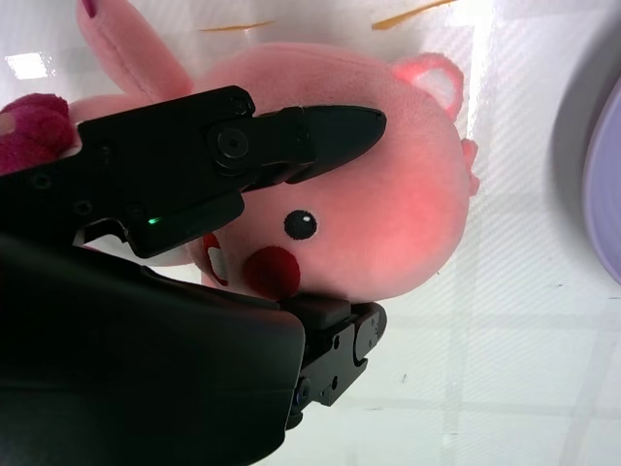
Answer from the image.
Between pixel (561, 191) and pixel (521, 379), the lens is nearest to pixel (561, 191).
Depth-wise, pixel (387, 420) exceeds pixel (389, 291) by 180 millimetres.
The camera sees pixel (594, 347) at a depth of 245 millimetres.
The actual distance between pixel (355, 349) and pixel (521, 379) is close to 208 millimetres.
